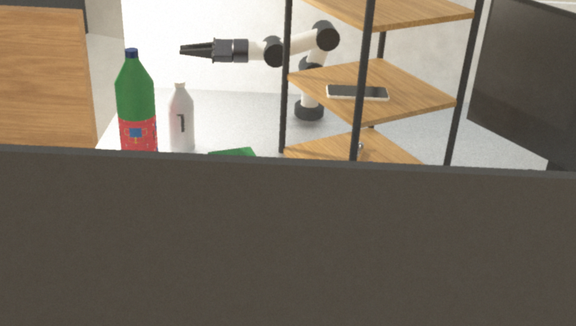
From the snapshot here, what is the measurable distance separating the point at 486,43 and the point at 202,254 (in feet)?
3.181

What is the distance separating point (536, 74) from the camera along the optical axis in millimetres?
1423

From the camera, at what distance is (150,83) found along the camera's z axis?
139.0cm

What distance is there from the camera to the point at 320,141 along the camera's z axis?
1664mm

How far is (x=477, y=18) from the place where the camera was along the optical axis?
1.320 meters

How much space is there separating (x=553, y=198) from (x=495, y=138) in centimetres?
94.9

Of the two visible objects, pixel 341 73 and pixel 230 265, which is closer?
pixel 230 265

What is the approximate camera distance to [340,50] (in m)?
1.889

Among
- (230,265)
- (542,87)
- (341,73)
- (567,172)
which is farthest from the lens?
(341,73)

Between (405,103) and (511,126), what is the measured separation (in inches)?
12.27

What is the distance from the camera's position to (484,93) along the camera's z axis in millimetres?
1560

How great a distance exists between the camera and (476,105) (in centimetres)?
159.3

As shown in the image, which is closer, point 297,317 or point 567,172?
point 567,172

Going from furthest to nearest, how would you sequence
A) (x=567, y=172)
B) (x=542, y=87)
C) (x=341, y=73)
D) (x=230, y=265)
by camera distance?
(x=341, y=73), (x=542, y=87), (x=230, y=265), (x=567, y=172)

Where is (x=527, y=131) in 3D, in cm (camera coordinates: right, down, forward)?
(57.6, -7.5, 148.1)

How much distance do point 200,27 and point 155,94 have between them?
25.1cm

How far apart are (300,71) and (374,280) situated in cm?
74.0

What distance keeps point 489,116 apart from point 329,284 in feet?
2.746

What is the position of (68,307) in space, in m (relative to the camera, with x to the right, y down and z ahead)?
(-0.340, 0.225, 0.959)

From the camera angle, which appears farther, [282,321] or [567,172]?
[282,321]

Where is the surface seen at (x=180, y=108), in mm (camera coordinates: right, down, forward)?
(-266, -137, 1534)

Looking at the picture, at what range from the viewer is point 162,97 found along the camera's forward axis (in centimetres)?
189.4

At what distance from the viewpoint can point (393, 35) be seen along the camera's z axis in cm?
186.3
